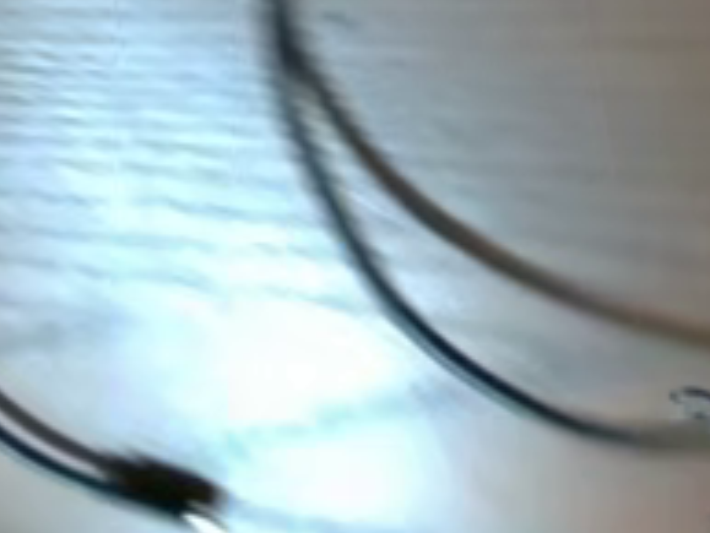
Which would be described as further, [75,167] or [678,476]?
[678,476]

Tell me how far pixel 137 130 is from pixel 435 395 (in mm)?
92

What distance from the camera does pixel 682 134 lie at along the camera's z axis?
0.821 feet

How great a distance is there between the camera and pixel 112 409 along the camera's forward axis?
0.29 m

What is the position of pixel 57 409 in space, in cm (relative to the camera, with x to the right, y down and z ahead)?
(-7.3, 3.5, 29.0)

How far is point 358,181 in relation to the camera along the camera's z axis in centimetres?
25.7

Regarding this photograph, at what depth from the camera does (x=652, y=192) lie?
0.26 metres

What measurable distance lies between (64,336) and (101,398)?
0.062 feet

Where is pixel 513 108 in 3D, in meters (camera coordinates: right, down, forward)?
(0.030, -0.032, 0.248)

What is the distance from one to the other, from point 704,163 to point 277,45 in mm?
87

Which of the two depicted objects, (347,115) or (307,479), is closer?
(347,115)

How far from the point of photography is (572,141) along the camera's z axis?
252 mm

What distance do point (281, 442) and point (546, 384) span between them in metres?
0.06

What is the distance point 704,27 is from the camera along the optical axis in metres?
0.24

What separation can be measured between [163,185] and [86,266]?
29 millimetres

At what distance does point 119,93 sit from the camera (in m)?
0.25

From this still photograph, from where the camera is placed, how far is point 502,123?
250 millimetres

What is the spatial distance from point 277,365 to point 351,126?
6.3 cm

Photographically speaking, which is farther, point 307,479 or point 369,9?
point 307,479

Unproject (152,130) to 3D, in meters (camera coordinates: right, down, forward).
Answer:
(-0.043, -0.029, 0.251)

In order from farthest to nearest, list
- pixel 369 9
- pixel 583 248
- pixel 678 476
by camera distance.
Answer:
1. pixel 678 476
2. pixel 583 248
3. pixel 369 9

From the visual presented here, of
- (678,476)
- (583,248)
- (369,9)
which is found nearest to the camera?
(369,9)

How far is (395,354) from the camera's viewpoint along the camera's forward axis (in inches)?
10.98
